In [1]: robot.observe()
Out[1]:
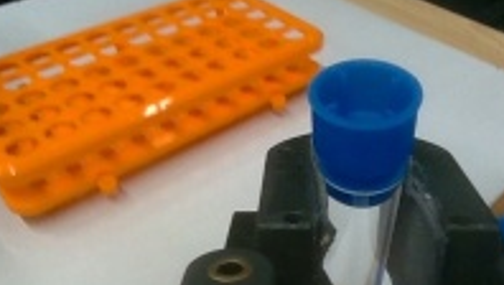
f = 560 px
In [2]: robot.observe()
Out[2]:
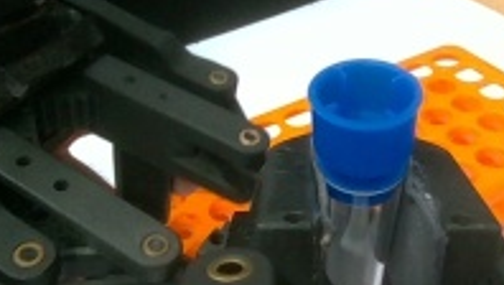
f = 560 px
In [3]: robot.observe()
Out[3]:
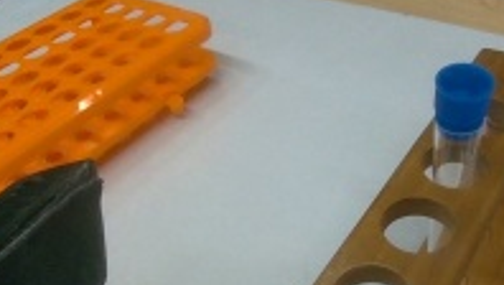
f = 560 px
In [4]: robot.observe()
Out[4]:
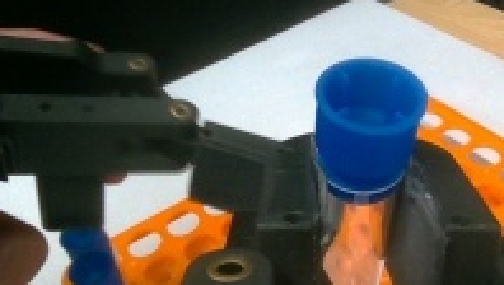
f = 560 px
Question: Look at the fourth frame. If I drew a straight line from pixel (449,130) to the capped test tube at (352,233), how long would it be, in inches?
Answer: 10.7 inches

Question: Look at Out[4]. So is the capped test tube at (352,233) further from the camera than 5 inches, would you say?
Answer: no

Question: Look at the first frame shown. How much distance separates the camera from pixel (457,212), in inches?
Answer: 2.9 inches

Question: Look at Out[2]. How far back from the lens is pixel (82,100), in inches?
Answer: 5.9 inches

